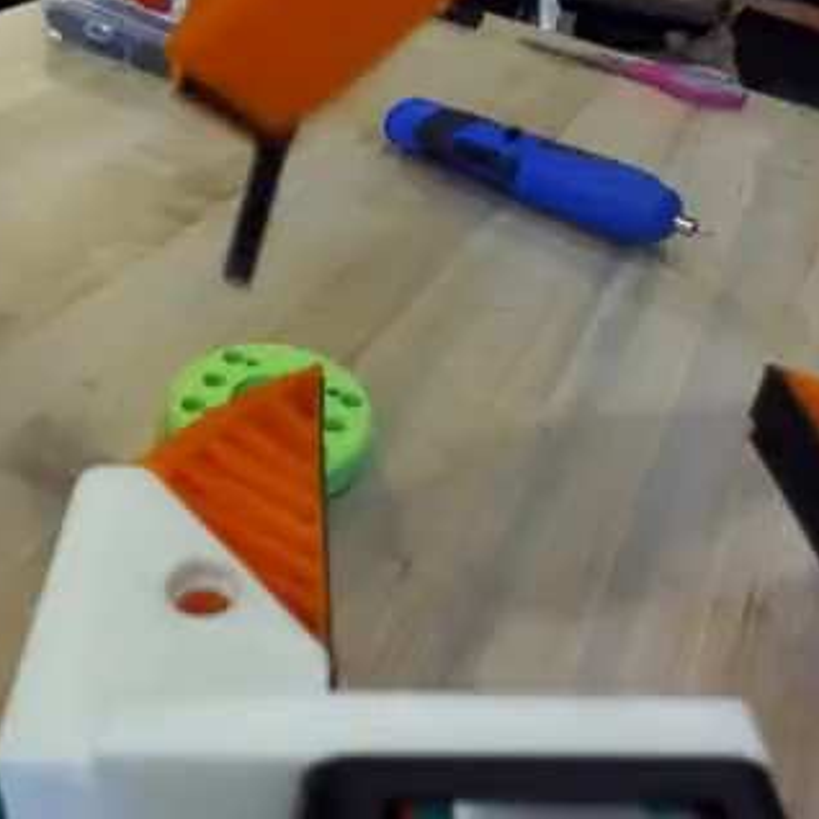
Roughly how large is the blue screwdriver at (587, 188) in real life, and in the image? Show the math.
True size ≈ 21.9 cm
Edge pixels: (392, 111), (698, 233)
Apparent size = √((698 − 392)² + (233 − 111)²) = 329 px
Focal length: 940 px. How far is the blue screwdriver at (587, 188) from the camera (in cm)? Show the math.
Depth = focal length × true size / apparent size = 940 × 21.9 / 329 = 62.6 cm
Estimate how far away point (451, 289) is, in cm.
53.1
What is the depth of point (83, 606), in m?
0.10
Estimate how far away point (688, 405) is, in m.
0.48
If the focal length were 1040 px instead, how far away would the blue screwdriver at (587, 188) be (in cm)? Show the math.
Depth = focal length × true size / apparent size = 1040 × 21.9 / 329 = 69.2 cm
